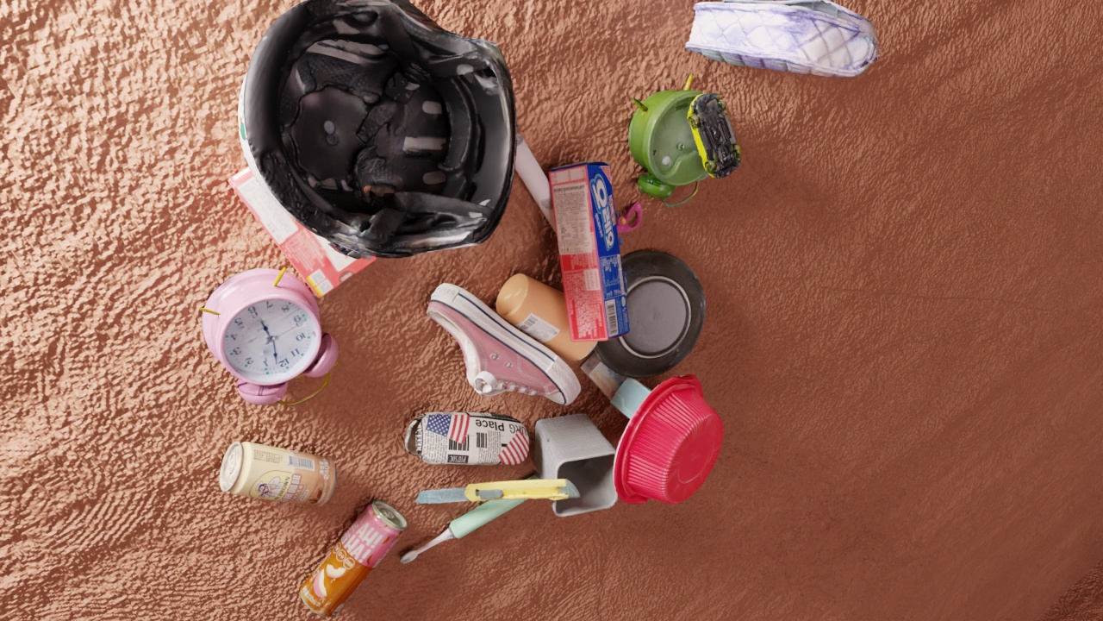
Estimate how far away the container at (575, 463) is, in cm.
107.5
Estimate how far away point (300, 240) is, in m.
0.797
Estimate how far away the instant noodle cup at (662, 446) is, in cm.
105.1
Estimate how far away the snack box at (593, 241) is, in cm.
93.5
